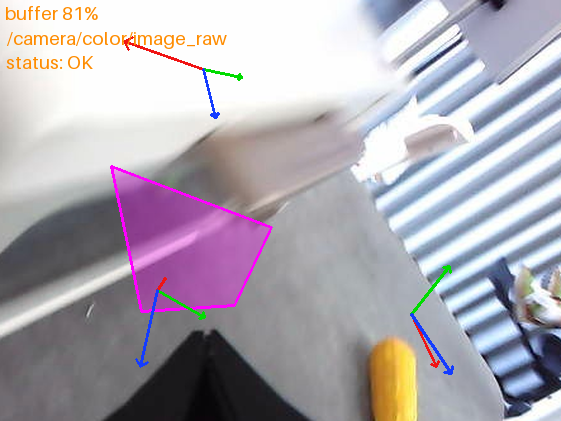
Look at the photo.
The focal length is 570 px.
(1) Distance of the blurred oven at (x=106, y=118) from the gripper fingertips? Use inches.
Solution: 2.2in
